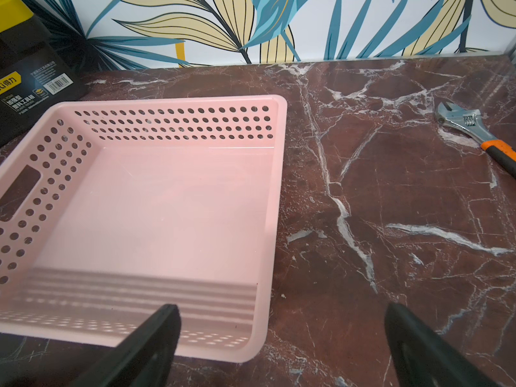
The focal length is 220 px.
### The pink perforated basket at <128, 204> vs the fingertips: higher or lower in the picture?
higher

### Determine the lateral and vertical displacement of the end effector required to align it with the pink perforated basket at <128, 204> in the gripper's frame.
222 mm left, 70 mm down

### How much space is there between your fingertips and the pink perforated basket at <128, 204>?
312 mm

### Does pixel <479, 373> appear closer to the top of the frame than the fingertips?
no

